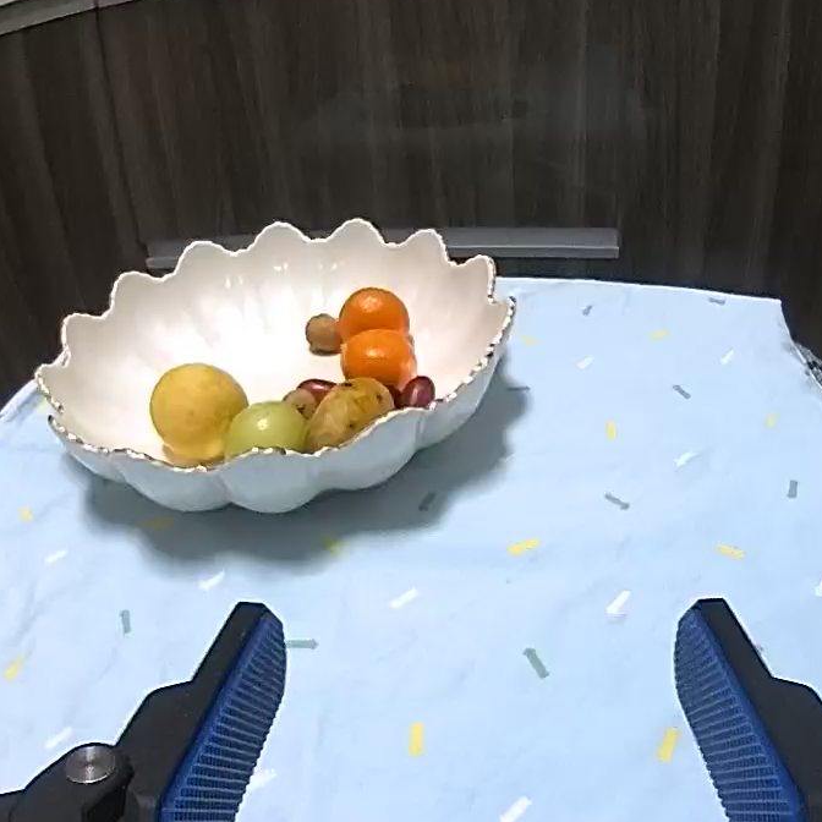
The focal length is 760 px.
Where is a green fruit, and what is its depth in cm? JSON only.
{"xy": [267, 425], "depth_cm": 36.9}
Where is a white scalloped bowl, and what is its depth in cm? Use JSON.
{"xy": [225, 308], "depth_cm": 51.8}
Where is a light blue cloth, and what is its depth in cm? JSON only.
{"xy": [653, 451], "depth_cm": 41.1}
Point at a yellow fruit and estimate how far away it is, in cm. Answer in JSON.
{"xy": [192, 403], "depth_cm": 37.8}
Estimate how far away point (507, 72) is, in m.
0.723
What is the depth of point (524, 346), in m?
0.513
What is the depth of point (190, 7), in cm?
69.2
